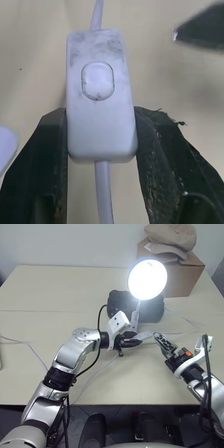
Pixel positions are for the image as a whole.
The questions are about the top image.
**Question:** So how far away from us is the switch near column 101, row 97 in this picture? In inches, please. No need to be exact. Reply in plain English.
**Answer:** The z-distance from the camera to the switch near column 101, row 97 is 4 in.

